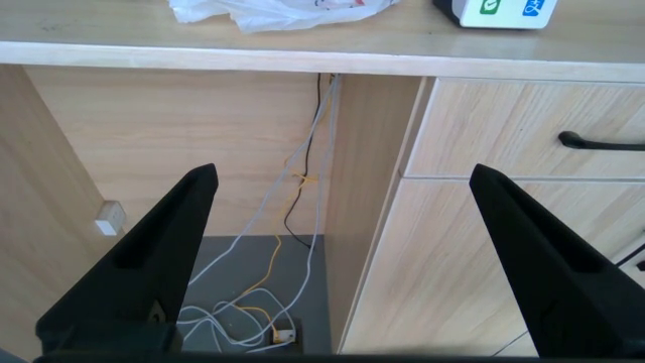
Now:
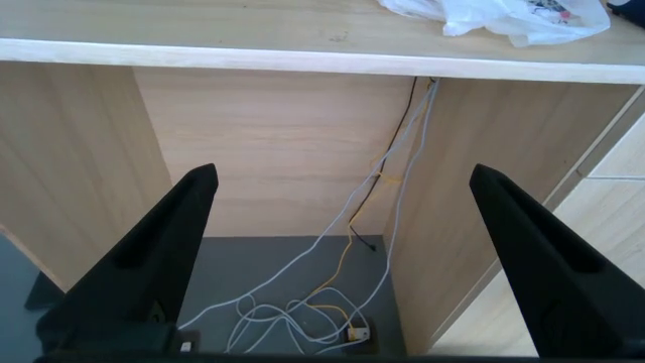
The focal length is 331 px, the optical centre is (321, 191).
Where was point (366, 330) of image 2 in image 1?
[292, 332]
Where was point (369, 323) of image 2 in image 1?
[296, 324]
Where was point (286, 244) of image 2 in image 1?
[222, 244]
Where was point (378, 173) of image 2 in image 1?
[303, 172]
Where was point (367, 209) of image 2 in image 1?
[301, 208]
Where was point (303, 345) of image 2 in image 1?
[225, 347]
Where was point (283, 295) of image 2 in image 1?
[211, 297]
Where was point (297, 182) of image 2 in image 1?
[223, 180]
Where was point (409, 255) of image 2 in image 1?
[332, 256]
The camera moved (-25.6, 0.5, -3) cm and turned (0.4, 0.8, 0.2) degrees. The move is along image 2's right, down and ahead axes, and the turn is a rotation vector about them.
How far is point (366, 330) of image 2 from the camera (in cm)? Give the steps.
Match in image 1: (292, 332)
Lens distortion: small
Without the rotation = (292, 332) rotated by (-0.4, -0.8, -0.2) degrees = (288, 335)
Disparity in x = 288 - 366 = -78 px
Pixels from centre = 288 - 321 = -33 px
Depth = (focal length × move right - pixels from centre × move ahead) / disparity = (331 × (-25.6) - (-33) × (-3)) / (-78) = (-8473.6 - 99) / (-78) = -8572.6 / (-78) = 109.9 cm
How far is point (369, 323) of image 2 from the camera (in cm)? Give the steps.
Match in image 1: (296, 324)
Lens distortion: small
Without the rotation = (296, 324) rotated by (-0.4, -0.8, -0.2) degrees = (292, 327)
Disparity in x = 292 - 369 = -77 px
Pixels from centre = 292 - 321 = -29 px
Depth = (focal length × move right - pixels from centre × move ahead) / disparity = (331 × (-25.6) - (-29) × (-3)) / (-77) = (-8473.6 - 87) / (-77) = -8560.6 / (-77) = 111.2 cm
